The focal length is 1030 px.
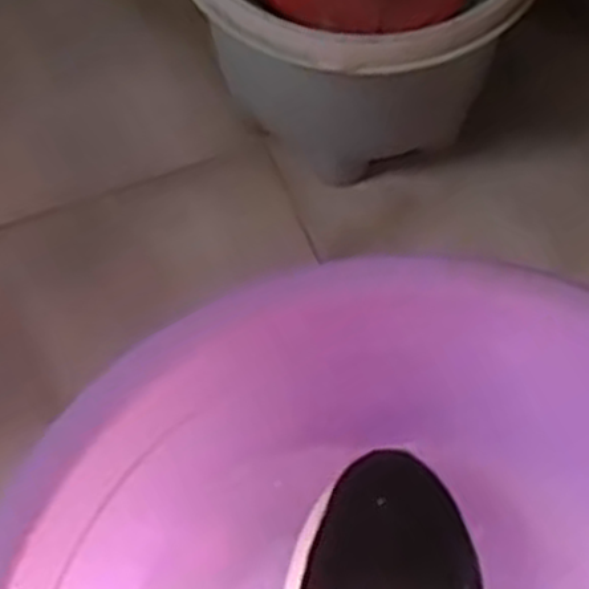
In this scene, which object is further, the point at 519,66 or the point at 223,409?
the point at 519,66

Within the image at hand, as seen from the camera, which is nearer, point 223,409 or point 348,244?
point 223,409

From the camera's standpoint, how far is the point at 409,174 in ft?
2.605

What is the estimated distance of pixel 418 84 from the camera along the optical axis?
2.556 ft

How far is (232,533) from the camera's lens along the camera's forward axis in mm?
630

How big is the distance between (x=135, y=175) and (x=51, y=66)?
0.119m

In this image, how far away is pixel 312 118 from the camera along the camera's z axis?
76.8 cm

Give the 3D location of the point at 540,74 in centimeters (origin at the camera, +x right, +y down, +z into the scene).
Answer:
(19.5, -17.4, 79.8)

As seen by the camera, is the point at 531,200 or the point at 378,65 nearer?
the point at 378,65

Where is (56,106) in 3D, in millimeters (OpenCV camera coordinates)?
(-187, -148, 818)

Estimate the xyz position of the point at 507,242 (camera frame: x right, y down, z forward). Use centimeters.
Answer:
(16.5, -4.1, 79.1)

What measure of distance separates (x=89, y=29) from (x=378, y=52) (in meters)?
0.321

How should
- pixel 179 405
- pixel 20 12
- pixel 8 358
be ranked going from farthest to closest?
pixel 20 12 > pixel 8 358 > pixel 179 405

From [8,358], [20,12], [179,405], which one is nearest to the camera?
[179,405]

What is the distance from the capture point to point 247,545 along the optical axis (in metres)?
0.629

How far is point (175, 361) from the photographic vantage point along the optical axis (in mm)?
580

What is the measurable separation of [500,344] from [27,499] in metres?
0.265

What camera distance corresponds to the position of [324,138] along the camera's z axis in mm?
774

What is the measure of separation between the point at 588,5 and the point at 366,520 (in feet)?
1.497

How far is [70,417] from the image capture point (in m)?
0.548

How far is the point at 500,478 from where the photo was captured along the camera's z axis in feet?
2.138

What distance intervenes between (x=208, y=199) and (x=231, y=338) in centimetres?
22.7

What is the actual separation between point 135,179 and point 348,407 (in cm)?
27.9
